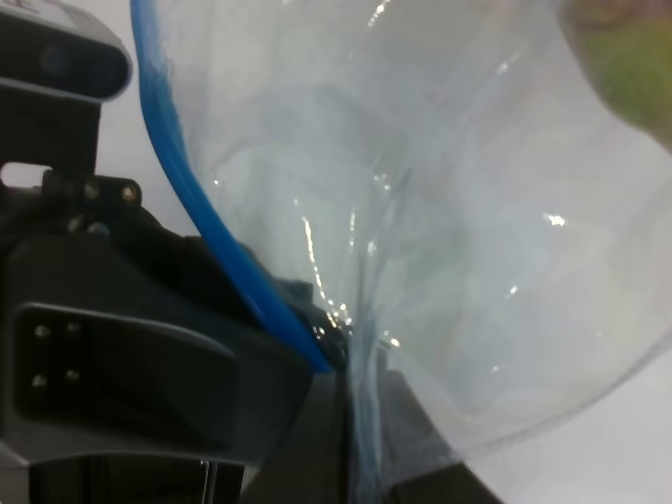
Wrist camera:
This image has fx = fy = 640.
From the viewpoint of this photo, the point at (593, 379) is 245 millimeters away.
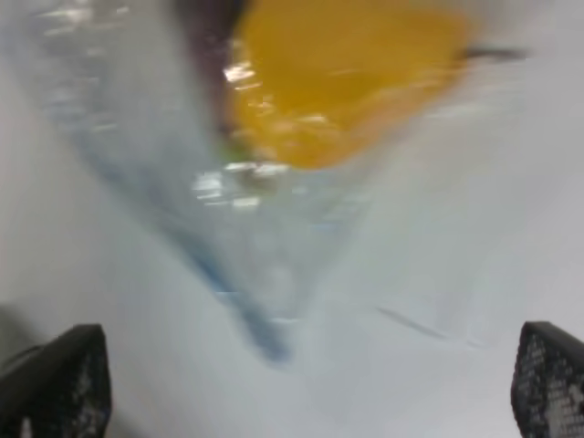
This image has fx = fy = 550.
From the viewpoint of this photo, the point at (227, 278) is 328 millimeters away.
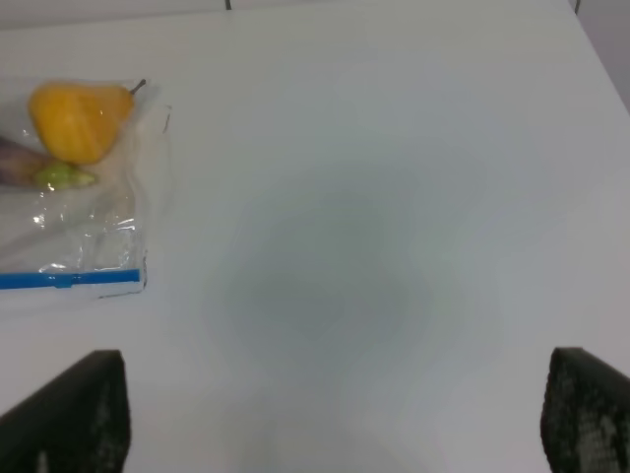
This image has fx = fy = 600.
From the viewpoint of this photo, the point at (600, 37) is 718 millimeters away.
